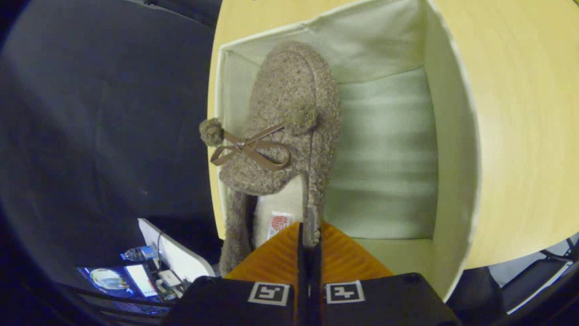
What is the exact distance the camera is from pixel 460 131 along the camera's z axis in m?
0.121

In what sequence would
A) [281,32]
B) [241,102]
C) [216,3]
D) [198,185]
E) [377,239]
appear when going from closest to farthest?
[281,32]
[241,102]
[377,239]
[216,3]
[198,185]

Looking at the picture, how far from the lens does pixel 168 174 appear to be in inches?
31.84

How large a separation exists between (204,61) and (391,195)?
90.7cm

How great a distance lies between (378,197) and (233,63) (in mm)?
262

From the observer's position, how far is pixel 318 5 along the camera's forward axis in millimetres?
313

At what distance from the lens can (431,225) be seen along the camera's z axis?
24.1 cm

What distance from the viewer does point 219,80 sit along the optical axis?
0.196 meters

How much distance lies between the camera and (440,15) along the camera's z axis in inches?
3.35

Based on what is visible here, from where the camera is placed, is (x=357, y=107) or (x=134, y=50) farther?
(x=134, y=50)

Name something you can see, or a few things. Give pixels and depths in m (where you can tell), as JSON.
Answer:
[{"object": "open white storage box", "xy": [448, 112], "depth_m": 0.151}, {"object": "yellow wooden table", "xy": [530, 90]}, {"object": "fuzzy brown shoe", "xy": [279, 125]}, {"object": "bottle", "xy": [138, 254]}]

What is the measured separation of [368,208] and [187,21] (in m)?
0.980

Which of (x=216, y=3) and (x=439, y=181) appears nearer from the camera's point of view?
(x=439, y=181)

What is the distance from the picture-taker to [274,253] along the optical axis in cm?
10.7

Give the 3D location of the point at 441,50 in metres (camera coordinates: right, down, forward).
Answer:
(0.111, -0.092, 0.113)

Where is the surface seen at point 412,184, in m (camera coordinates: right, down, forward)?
(0.159, 0.036, 0.256)

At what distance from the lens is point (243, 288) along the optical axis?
7.1cm

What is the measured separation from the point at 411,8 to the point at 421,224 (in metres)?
0.283
